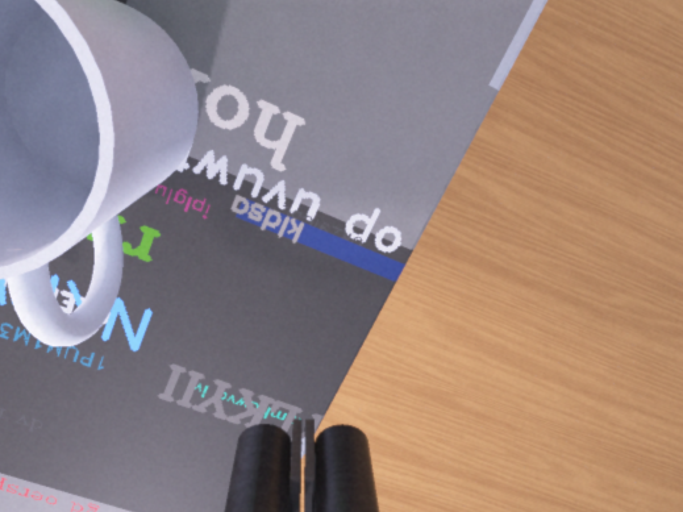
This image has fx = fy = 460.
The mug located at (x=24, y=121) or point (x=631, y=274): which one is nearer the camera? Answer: mug located at (x=24, y=121)
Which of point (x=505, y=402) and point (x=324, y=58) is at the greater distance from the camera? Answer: point (x=505, y=402)
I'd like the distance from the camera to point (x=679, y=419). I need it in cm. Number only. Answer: 118.0
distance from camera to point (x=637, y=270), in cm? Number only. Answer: 102.6
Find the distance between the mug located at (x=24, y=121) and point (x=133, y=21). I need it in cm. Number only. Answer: 7.4
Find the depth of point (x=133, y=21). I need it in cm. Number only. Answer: 13.5
